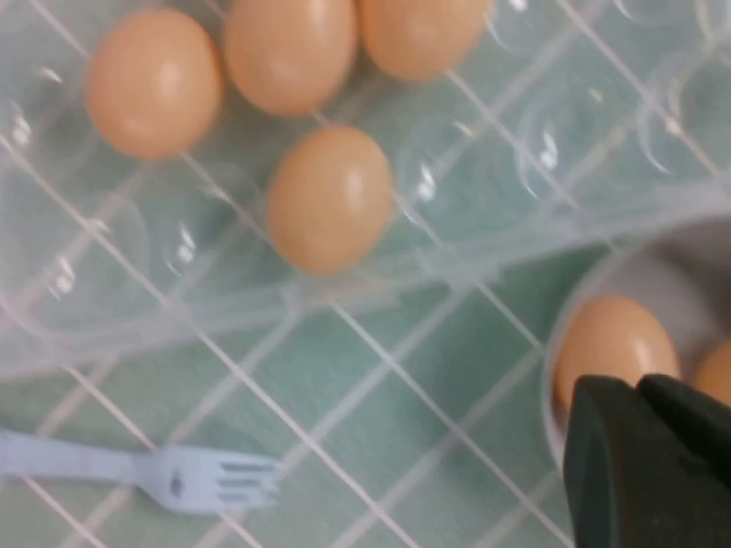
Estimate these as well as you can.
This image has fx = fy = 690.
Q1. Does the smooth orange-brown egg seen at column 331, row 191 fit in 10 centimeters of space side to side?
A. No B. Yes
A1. B.

